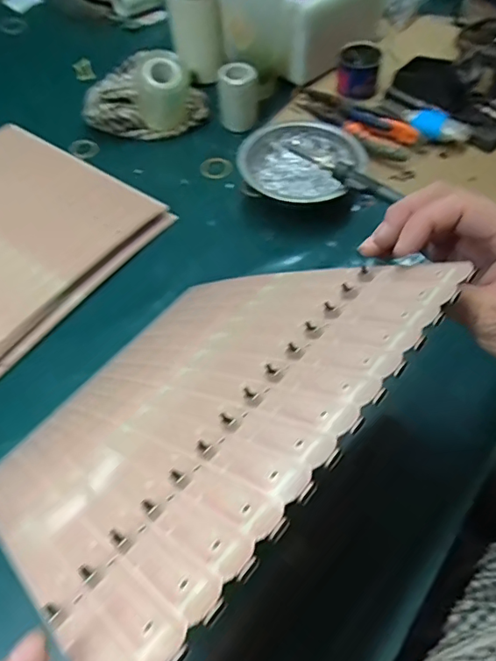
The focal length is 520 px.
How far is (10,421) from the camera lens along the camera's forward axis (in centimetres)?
41.9

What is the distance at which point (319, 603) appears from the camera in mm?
352

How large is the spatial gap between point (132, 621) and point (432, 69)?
2.015ft

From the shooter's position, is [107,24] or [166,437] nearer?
[166,437]

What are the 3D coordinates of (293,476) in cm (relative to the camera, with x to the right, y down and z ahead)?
(1.8, 5.7, 20.0)

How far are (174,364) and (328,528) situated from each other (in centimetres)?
15.6

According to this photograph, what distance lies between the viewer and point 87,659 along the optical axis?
0.18 m

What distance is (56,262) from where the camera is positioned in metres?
0.48

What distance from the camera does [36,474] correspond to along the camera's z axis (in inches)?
12.59

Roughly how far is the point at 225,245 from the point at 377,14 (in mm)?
393

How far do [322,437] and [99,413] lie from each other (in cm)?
19.0

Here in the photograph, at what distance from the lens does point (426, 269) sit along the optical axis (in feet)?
0.89

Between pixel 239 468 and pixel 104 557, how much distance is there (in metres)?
0.07

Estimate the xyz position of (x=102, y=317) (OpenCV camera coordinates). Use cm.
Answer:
(-13.4, -1.2, 47.6)

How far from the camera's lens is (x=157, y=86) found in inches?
22.19

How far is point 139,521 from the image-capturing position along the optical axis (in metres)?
0.22

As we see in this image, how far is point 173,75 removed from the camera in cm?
57.7

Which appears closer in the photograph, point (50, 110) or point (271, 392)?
point (271, 392)

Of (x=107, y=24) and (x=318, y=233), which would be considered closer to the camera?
(x=318, y=233)

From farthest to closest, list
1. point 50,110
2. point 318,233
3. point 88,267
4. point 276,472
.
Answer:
point 50,110, point 318,233, point 88,267, point 276,472

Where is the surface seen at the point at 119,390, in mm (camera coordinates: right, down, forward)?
(-90, 42, 360)

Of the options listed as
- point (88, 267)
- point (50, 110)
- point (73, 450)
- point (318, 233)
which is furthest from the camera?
point (50, 110)

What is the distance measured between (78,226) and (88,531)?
0.34 metres
